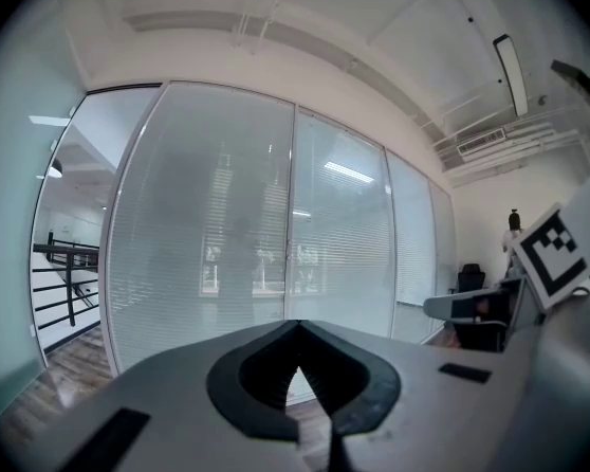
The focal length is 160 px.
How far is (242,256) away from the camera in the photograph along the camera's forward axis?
945 mm

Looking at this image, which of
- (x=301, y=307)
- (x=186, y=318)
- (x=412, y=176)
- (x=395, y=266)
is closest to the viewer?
(x=186, y=318)

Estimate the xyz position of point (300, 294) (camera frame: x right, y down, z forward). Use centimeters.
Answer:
(4.0, 40.0, 104.4)

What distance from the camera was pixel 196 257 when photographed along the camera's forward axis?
2.754ft

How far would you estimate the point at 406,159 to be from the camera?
186.0 cm

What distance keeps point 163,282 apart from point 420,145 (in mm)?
3816

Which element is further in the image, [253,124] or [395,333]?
[395,333]

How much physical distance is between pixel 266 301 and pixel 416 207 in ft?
6.84

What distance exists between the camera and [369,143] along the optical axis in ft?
5.12

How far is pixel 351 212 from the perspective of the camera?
1.30m

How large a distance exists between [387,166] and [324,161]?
922 mm

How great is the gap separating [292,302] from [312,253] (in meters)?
0.36

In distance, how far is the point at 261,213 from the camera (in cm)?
102.2

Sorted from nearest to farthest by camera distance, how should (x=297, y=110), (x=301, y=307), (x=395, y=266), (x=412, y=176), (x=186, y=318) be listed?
1. (x=186, y=318)
2. (x=301, y=307)
3. (x=297, y=110)
4. (x=395, y=266)
5. (x=412, y=176)

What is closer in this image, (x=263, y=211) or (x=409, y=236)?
(x=263, y=211)

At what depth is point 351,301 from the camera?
1.20 metres

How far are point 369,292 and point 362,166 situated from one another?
119.6 centimetres

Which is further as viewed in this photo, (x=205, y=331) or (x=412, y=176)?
(x=412, y=176)

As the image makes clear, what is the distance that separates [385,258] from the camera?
1409 mm

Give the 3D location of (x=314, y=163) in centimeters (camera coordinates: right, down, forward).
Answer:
(15.7, -58.7, 122.2)

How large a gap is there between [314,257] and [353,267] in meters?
0.38

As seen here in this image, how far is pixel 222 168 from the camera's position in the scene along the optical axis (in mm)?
954

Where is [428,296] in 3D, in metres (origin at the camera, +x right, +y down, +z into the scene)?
(1.842, 0.829, 1.730)
